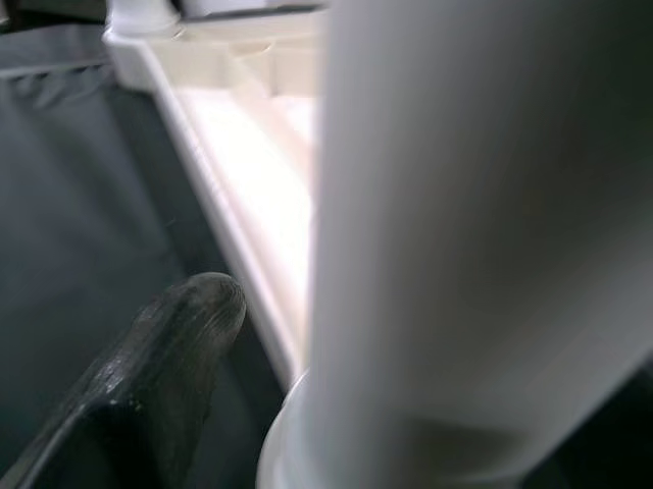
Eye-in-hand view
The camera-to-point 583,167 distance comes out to 0.103 m.
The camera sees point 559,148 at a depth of 0.103 m.
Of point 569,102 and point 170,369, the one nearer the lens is point 170,369.
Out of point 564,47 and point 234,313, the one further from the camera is point 234,313.
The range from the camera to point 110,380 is 0.061 m.
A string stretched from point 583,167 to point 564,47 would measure 0.063 m.
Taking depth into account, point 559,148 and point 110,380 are 0.109 m apart.
